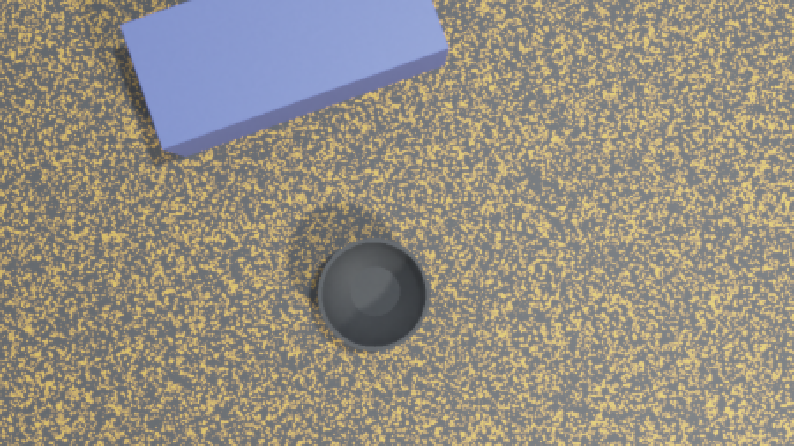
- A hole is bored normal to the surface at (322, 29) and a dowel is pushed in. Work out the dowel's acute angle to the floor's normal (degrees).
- About 0°.
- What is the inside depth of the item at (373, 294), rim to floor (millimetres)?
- About 39 millimeters.
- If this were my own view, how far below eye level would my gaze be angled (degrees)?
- About 90°.
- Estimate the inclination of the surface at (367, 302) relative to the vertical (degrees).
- About 89°.
